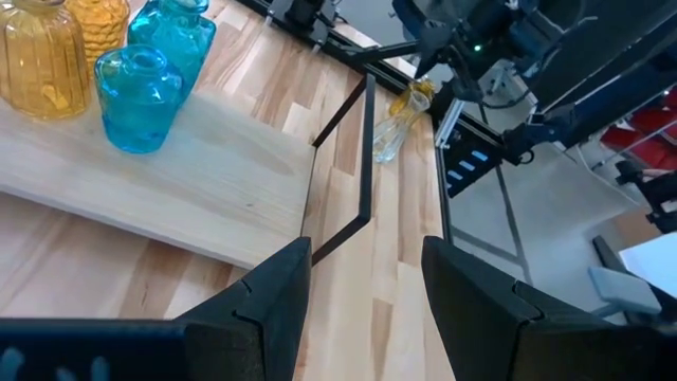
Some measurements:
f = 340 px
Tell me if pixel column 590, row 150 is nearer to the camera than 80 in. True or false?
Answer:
False
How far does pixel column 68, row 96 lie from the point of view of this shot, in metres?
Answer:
~0.308 m
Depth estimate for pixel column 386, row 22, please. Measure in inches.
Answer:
~104.9 in
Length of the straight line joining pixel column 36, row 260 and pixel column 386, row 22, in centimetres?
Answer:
~282.0 cm
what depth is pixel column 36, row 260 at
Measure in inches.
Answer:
~11.5 in
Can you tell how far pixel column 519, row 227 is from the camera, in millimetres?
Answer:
~2618 mm
